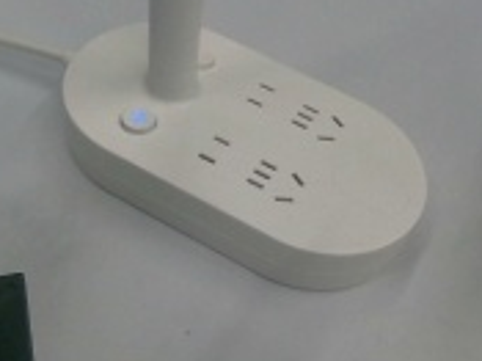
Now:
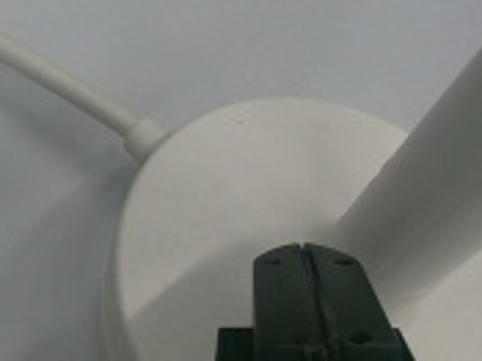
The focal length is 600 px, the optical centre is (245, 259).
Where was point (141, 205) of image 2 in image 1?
[69, 77]
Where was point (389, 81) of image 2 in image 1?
[212, 11]
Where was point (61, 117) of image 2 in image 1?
[33, 65]
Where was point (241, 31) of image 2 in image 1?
[120, 5]
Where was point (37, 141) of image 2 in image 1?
[24, 78]
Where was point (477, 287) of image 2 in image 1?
[233, 82]
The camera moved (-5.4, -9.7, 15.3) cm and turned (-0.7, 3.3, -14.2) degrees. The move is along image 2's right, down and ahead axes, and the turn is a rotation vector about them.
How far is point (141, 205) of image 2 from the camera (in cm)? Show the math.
In image 1: (69, 77)
Lens distortion: small
Corrected for the turn = (69, 77) rotated by (0.7, -3.3, 14.2) degrees = (83, 23)
Shift in y = 23 - 205 = -182 px
Pixels from centre = 23 - 259 = -236 px
Depth = (focal length · move down - pixels from centre · move ahead) / shift = (600 · (-9.7) - (-236) · 15.3) / (-182) = (-5820 - (-3610.8)) / (-182) = -2209.2 / (-182) = 12.1 cm
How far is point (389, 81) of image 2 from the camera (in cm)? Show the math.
In image 1: (212, 11)
Lens distortion: small
Corrected for the turn = (212, 11) rotated by (0.7, -3.3, 14.2) degrees = (241, -3)
Shift in x = 241 - 389 = -148 px
Pixels from centre = 241 - 245 = -4 px
Depth = (focal length · move right - pixels from centre · move ahead) / shift = (600 · (-5.4) - (-4) · 15.3) / (-148) = (-3240 - (-61.2)) / (-148) = -3178.8 / (-148) = 21.5 cm
